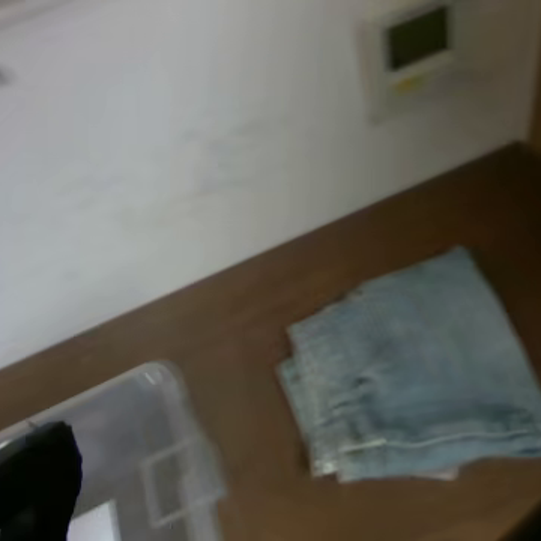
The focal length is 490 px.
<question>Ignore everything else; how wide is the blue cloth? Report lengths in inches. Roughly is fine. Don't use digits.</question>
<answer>nine inches</answer>
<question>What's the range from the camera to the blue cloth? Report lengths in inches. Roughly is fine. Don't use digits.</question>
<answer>nineteen inches</answer>
